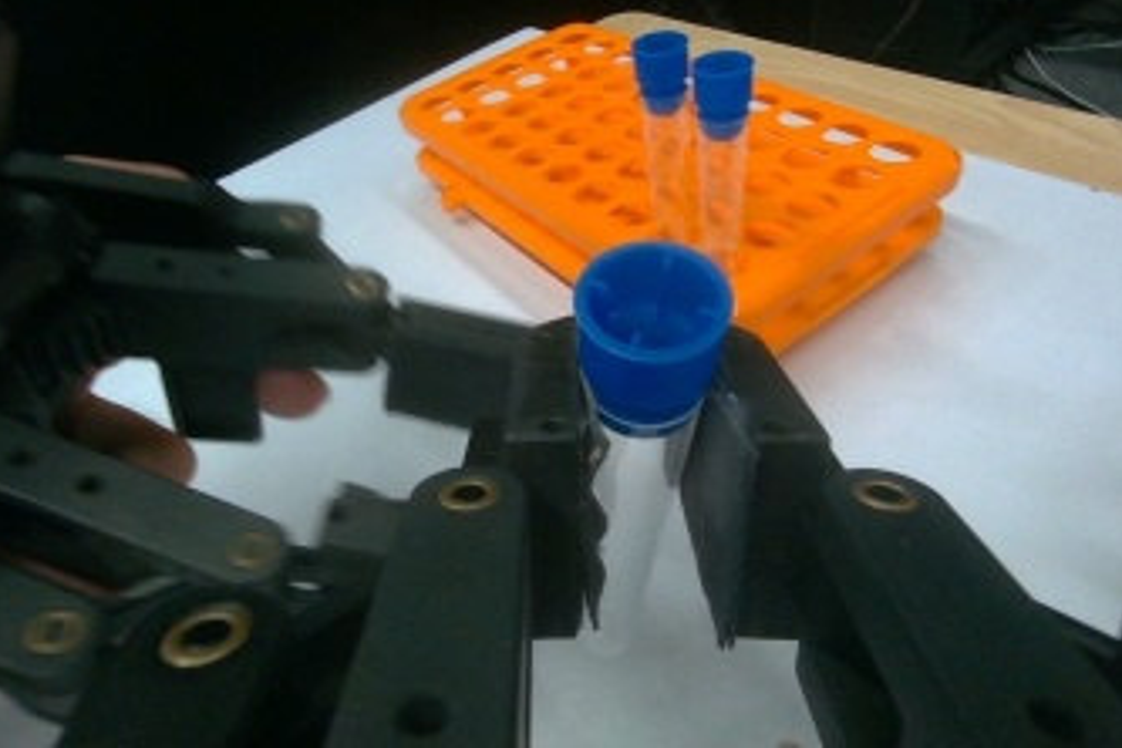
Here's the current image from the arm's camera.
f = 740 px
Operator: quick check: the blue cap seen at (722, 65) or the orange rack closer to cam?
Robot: The blue cap
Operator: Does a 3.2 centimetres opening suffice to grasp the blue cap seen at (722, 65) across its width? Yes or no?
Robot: Yes
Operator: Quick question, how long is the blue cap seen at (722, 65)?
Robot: About 2.2 centimetres
